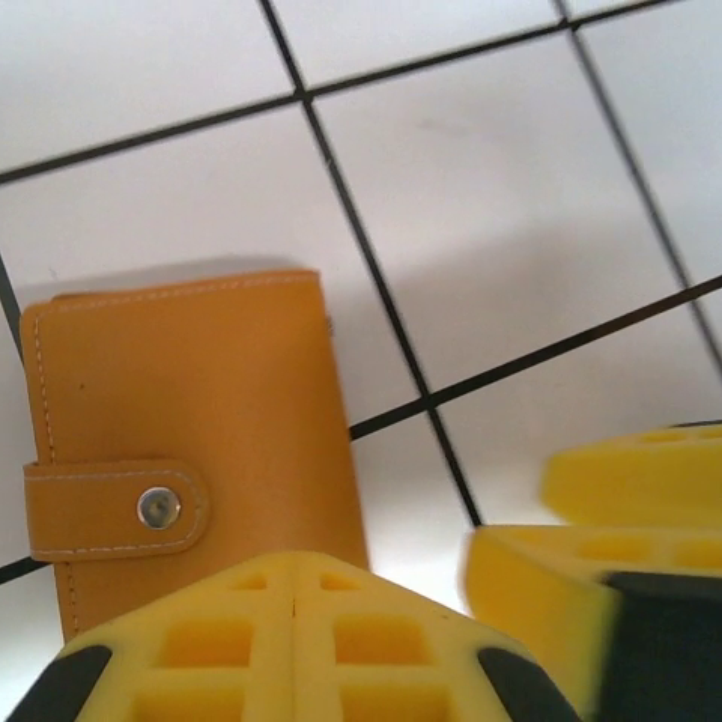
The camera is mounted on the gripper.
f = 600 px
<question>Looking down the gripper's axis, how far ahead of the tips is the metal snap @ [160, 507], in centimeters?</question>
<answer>3.8 centimeters.</answer>
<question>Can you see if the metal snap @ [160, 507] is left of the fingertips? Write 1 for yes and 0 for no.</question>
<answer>1</answer>
